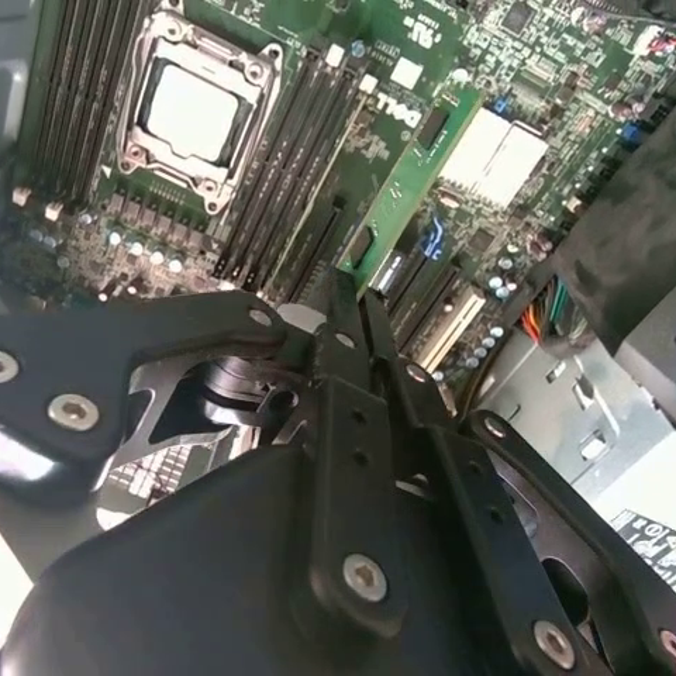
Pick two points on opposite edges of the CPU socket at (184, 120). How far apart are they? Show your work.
Actual size ≈ 8.2 cm
Edge pixels: (162, 176), (219, 38)
Size in the image = √((219 − 162)² + (176 − 38)²) = 149 px
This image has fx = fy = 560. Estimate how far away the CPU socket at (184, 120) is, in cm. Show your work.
Depth = focal length × actual size / size in the image = 560 × 8.2 / 149 = 30.8 cm
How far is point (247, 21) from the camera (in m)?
0.284
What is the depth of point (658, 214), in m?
0.243
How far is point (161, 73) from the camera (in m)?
0.296
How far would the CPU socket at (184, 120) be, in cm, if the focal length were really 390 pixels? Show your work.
Depth = focal length × actual size / size in the image = 390 × 8.2 / 149 = 21.5 cm
